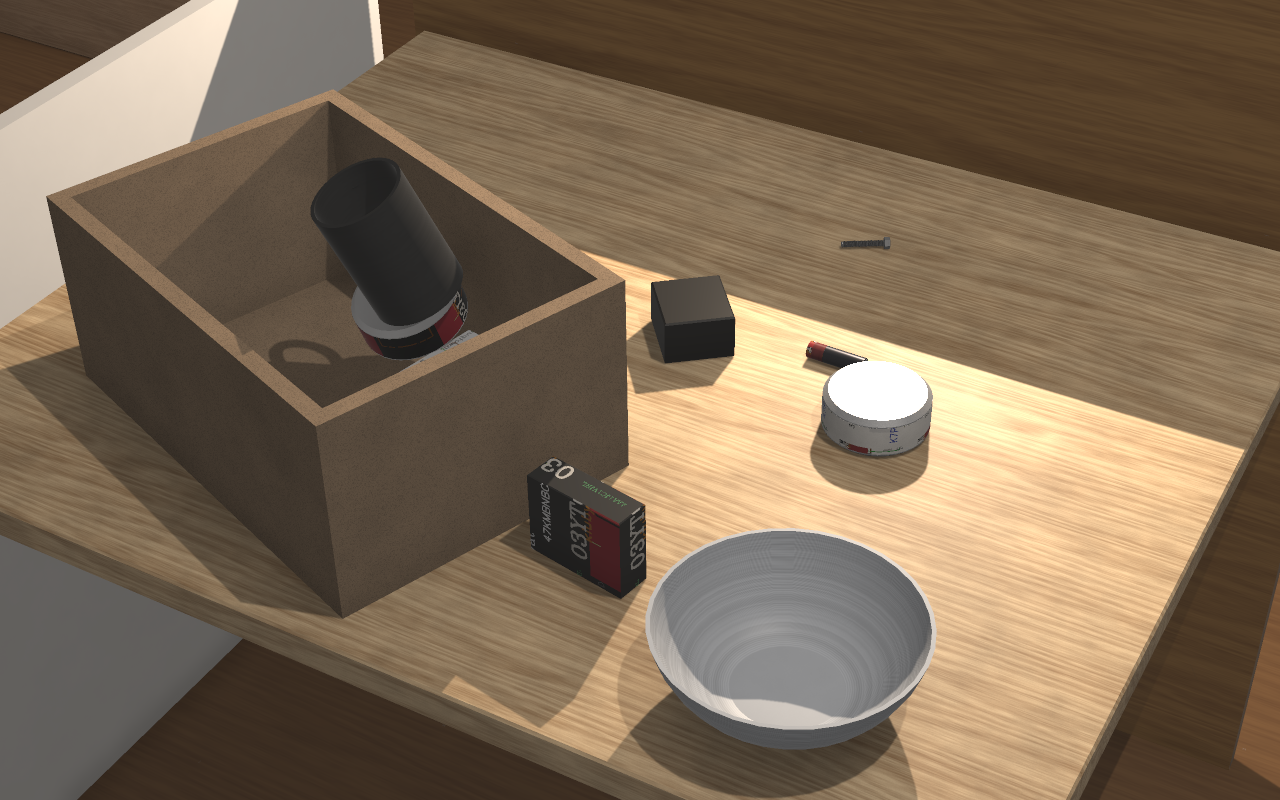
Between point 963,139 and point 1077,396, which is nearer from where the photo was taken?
point 1077,396

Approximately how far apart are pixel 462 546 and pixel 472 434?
0.096 meters

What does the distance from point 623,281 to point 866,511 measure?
9.92 inches

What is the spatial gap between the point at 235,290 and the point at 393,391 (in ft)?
1.309

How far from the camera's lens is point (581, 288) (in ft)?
4.577

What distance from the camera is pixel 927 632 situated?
1.275 m

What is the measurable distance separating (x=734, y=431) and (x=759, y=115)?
19.85 inches

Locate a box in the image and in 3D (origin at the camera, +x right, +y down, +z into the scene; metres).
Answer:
(587, 526), at (-0.037, 0.088, 1.369)

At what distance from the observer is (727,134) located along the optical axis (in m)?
1.912

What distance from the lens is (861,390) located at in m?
1.520

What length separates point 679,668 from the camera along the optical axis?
1296mm

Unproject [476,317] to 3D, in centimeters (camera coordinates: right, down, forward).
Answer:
(-13.1, -6.6, 157.2)

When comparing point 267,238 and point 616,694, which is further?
point 267,238

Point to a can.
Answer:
(876, 408)

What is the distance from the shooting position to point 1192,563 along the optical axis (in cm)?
142.3

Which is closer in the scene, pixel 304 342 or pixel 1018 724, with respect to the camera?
pixel 1018 724

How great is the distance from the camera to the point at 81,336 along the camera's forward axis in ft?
5.168

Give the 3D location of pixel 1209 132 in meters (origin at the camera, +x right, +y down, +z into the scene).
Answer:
(0.494, -0.232, 1.707)

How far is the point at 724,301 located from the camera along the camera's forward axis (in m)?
1.611
